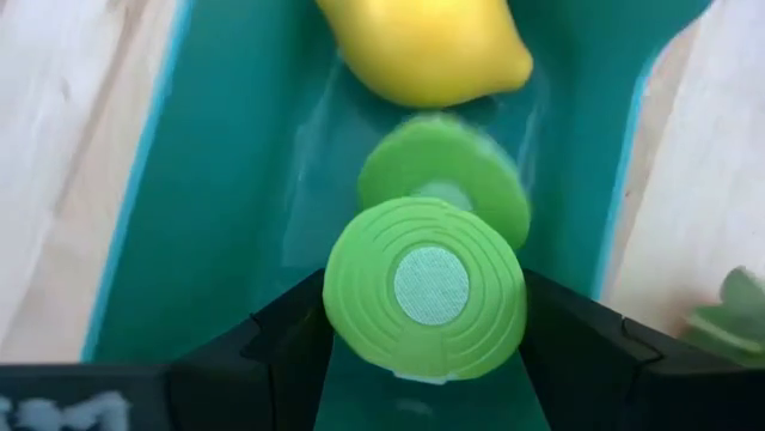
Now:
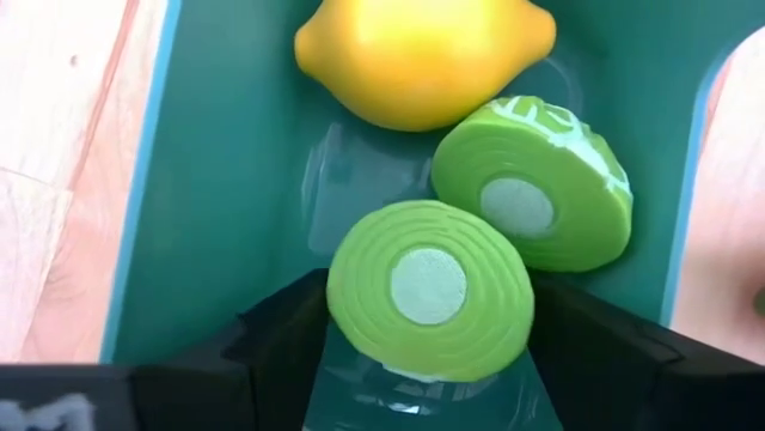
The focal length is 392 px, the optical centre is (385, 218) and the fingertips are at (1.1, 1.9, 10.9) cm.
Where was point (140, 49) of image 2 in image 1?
[133, 82]
